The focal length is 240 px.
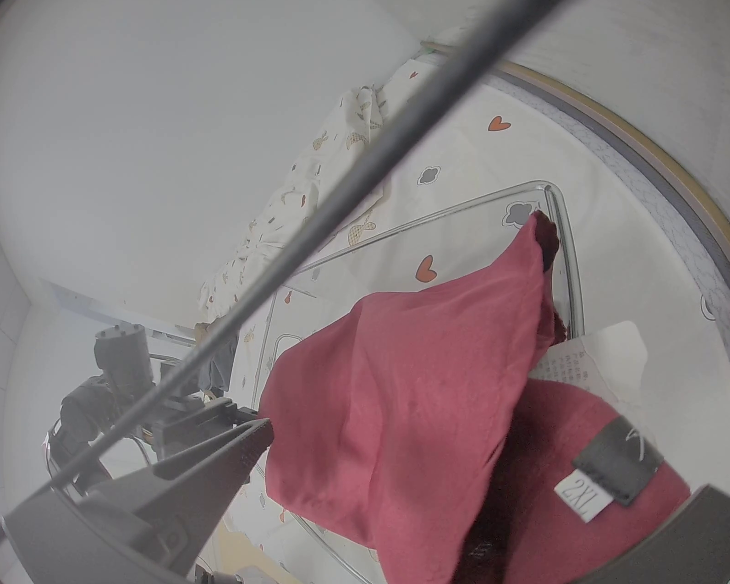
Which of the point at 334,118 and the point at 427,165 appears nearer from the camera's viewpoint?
the point at 427,165

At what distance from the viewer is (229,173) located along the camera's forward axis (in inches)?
38.93

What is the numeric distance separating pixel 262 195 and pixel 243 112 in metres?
0.413

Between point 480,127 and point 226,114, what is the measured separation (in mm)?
985

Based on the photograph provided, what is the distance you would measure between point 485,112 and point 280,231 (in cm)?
61.1

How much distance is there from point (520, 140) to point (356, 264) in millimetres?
340

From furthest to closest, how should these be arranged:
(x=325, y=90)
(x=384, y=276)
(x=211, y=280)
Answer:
(x=211, y=280) > (x=325, y=90) > (x=384, y=276)

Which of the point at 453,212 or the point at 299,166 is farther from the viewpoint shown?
the point at 299,166

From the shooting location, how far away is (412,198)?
393 mm

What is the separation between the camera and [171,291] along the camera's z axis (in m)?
1.578

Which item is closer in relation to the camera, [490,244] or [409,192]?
[490,244]

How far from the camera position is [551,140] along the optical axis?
228 millimetres

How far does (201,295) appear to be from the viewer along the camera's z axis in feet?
5.065

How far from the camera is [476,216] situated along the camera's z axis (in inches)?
11.31

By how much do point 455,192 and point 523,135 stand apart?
5.30 inches

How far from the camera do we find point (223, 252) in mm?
1391

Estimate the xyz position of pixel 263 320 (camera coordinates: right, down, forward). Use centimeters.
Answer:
(-34.4, 9.3, 77.2)

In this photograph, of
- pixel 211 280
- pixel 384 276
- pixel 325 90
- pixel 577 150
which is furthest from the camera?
pixel 211 280

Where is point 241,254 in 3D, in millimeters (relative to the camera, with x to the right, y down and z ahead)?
(-646, -201, 1166)

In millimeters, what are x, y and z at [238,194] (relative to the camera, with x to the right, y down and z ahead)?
(-640, -496, 1087)

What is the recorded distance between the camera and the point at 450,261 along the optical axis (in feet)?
0.972

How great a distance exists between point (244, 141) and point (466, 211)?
103.4cm

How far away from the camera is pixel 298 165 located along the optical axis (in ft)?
2.926
